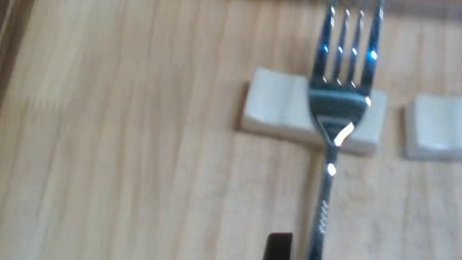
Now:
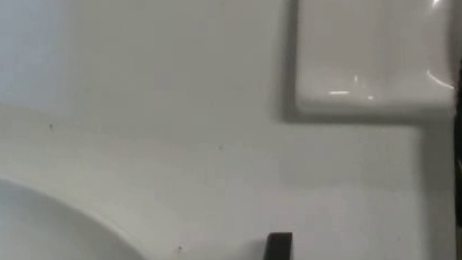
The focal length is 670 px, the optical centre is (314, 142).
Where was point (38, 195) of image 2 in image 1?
out of view
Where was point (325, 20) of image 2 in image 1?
out of view
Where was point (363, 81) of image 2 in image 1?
out of view
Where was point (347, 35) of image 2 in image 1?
out of view
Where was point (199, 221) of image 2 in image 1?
out of view
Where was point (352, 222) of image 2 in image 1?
out of view
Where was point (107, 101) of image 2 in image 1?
out of view
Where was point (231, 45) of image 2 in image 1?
out of view
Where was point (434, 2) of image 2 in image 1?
out of view
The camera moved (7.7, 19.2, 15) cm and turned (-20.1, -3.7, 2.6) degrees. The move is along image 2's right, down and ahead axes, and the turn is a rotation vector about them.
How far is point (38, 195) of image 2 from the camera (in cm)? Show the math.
Same point in image 1: out of view, so can't triangulate
Estimated depth ≈ 18.9 cm
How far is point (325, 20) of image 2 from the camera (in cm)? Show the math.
Same point in image 1: out of view, so can't triangulate
Estimated depth ≈ 19.5 cm
